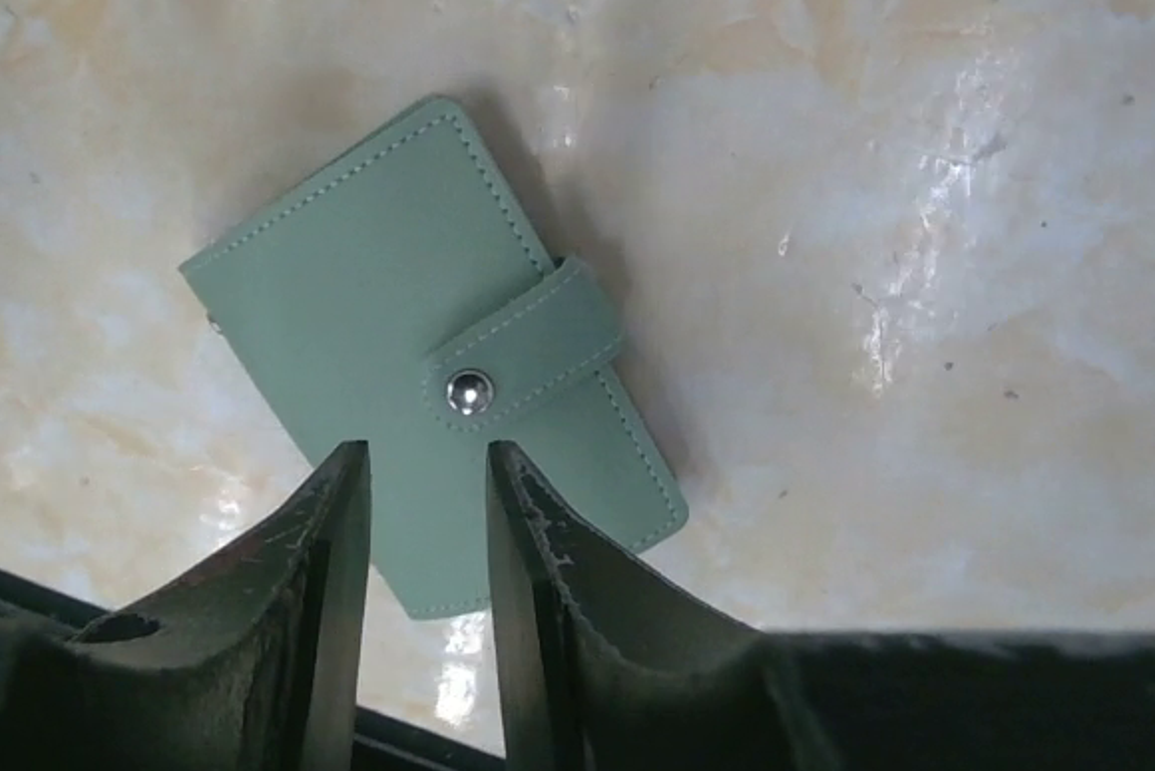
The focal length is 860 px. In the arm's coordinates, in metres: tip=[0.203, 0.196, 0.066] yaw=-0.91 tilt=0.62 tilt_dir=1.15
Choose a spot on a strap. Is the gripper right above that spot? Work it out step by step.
Strap: pixel (546, 341)
Spot straight below the gripper: (469, 401)
Offset right in the image ~ 0.014 m
Offset up in the image ~ 0.012 m
Image right, in the arm's axes = (cos(yaw), sin(yaw)) = (cos(-0.91), sin(-0.91)) = (0.614, -0.790)
Image up, in the arm's axes = (-sin(yaw), cos(yaw)) = (0.790, 0.614)
Move = offset right * image right + offset up * image up = 0.014 * (0.614, -0.790) + 0.012 * (0.790, 0.614) = (0.018, -0.004) m
New position = tip + move = (0.203, 0.196) + (0.018, -0.004) = (0.221, 0.192) m
Distance to move = sqrt(0.018**2 + (-0.004)**2) = 0.018 m
Lined up (within 0.02 m)? 0.018 < 0.02, so yes
